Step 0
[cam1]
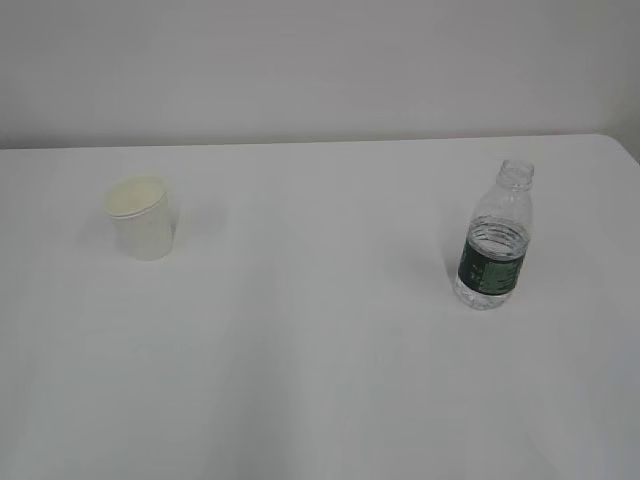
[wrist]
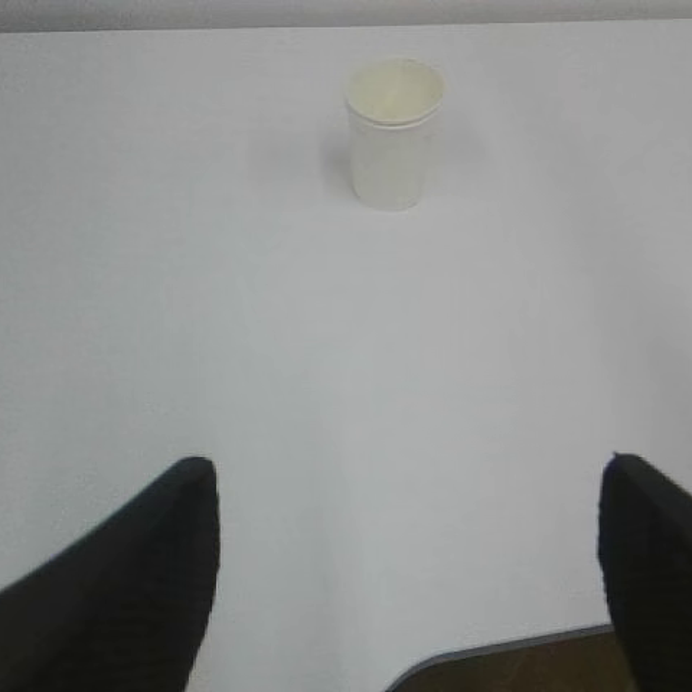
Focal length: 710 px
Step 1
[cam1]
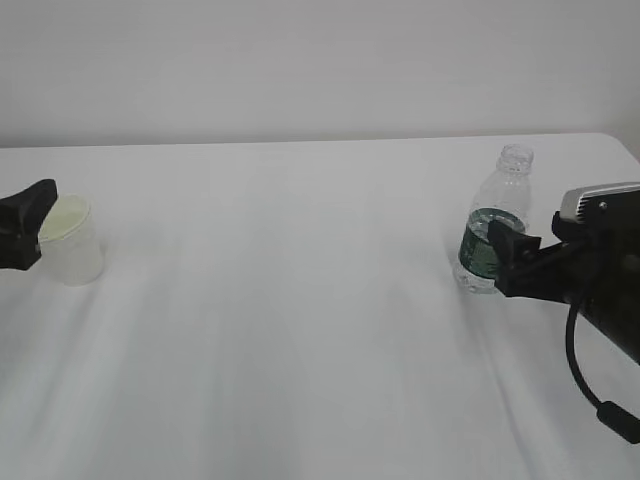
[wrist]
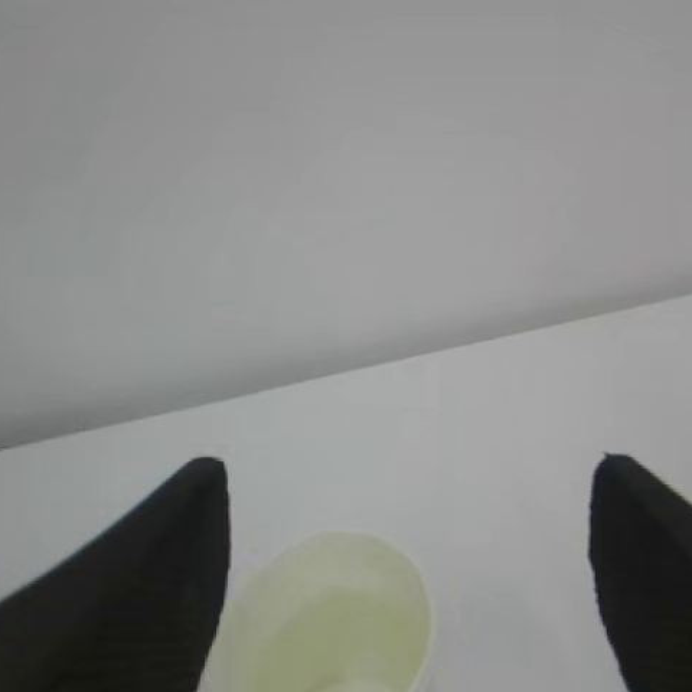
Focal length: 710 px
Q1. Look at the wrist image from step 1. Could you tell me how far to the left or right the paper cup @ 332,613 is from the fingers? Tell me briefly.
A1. 2.6 centimetres left, approximately.

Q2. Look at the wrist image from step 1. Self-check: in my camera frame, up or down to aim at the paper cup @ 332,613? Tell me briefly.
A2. Down, in the camera frame.

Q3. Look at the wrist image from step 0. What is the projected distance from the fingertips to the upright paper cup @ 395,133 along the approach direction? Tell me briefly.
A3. Close to 37.5 centimetres.

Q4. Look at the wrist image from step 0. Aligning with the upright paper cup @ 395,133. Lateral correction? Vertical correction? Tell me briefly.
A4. Move the gripper 0.6 centimetres left and 2.5 centimetres up.

